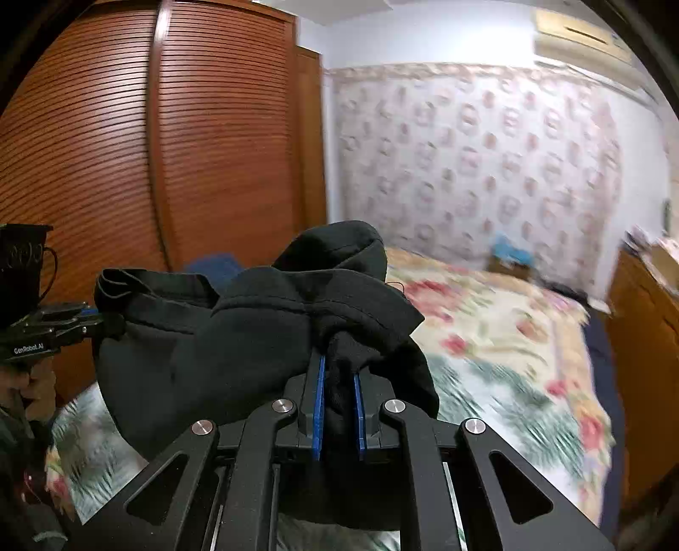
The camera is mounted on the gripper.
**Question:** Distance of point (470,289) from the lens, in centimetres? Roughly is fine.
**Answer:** 103cm, roughly.

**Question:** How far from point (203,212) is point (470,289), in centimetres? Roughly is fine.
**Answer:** My estimate is 114cm.

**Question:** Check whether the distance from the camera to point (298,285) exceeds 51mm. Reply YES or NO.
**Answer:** YES

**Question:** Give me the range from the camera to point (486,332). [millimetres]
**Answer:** I'd estimate 773mm.

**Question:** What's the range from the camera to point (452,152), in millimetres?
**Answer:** The depth is 1507mm.

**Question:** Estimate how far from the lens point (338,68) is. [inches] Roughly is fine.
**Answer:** Close to 63in.

